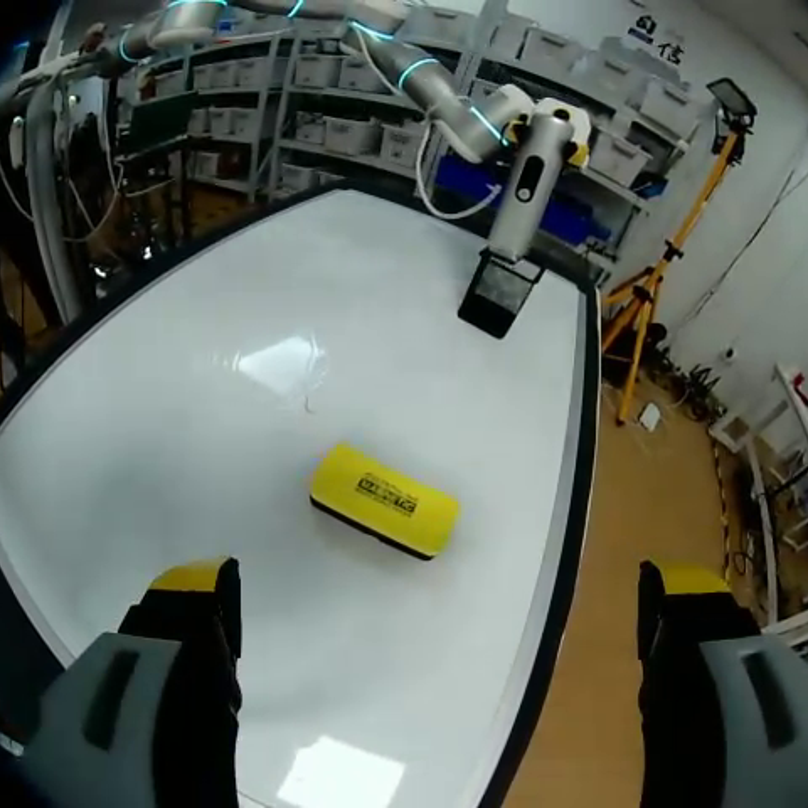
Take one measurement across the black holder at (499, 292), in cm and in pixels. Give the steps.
Real size ≈ 7.4 cm
Opposite edges: (470, 284), (523, 307)
Size in the image = √((523 − 470)² + (307 − 284)²) = 58 px
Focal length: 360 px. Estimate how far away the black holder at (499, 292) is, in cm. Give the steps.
Distance = focal length × real size ÷ size in the image = 360 × 7.4 ÷ 58 = 45.9 cm
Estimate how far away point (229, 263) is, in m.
0.409
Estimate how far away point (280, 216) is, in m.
0.526
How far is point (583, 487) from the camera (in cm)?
34.9
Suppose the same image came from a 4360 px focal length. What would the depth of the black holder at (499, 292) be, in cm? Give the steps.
Distance = focal length × real size ÷ size in the image = 4360 × 7.4 ÷ 58 = 556.3 cm
